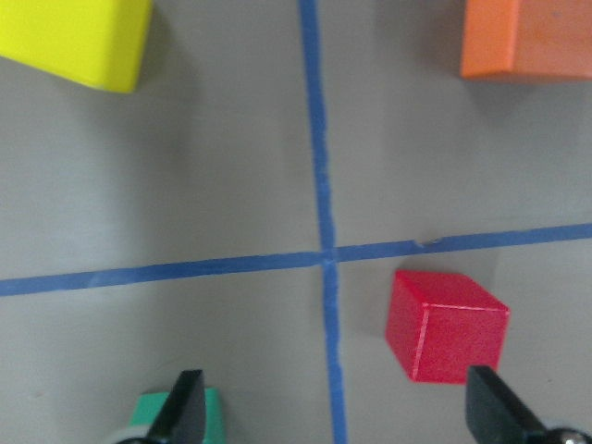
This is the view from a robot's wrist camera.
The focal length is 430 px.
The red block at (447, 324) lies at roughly 25.0 centimeters from the camera.
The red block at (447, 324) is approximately 7.4 centimeters in width.
